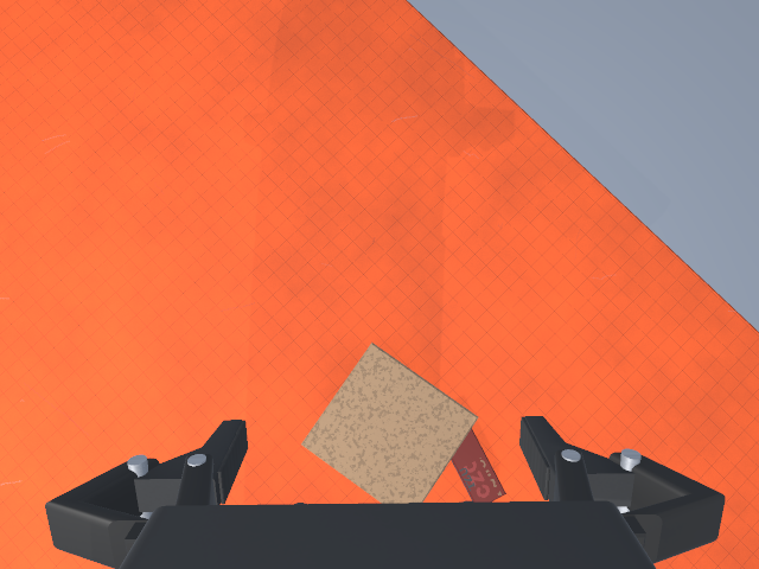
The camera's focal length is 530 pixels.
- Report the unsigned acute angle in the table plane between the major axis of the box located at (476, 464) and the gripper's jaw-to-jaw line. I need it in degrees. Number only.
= 63
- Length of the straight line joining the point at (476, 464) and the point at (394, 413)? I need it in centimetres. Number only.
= 15
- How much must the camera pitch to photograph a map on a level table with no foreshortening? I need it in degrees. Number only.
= 8
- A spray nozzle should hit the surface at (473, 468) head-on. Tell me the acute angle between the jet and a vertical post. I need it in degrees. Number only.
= 0
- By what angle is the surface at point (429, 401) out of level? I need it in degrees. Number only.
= 0
